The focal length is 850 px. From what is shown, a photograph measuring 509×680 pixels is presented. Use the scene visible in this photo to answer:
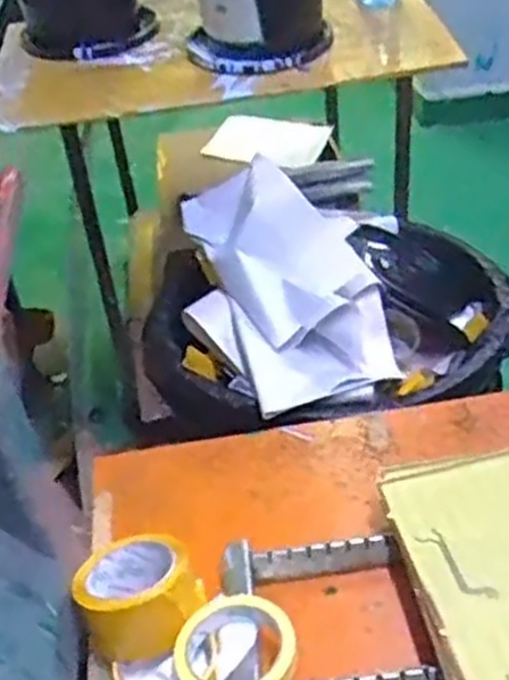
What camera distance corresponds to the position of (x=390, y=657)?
69.7 centimetres

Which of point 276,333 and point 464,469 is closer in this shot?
point 464,469

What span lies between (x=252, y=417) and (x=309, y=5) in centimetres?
61.0

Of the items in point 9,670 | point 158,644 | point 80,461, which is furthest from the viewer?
point 80,461

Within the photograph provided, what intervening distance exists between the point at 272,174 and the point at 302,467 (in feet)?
1.46

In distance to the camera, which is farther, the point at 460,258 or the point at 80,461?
the point at 80,461

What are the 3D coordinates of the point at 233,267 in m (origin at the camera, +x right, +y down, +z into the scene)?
(-0.028, -0.097, 1.210)

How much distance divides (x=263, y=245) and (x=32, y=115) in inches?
15.06

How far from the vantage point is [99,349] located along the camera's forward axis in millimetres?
2156

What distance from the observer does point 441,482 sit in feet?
2.61

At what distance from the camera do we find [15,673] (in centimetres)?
58.6

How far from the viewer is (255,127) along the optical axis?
234.0 centimetres

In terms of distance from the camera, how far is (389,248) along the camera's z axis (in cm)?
136.7

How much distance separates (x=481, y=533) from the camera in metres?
0.74

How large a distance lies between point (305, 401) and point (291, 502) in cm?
21.3

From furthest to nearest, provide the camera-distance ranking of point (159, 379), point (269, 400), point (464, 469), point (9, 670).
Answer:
point (159, 379), point (269, 400), point (464, 469), point (9, 670)

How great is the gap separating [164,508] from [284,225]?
474 millimetres

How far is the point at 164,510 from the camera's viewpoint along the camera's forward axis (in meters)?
0.88

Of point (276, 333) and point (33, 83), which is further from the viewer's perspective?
point (33, 83)

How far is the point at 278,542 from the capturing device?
86.4 centimetres

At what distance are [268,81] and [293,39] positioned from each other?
0.09 metres

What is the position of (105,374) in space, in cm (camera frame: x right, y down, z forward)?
(-36.5, 8.9, 213.3)

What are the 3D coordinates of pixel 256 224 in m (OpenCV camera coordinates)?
(0.004, -0.154, 1.198)
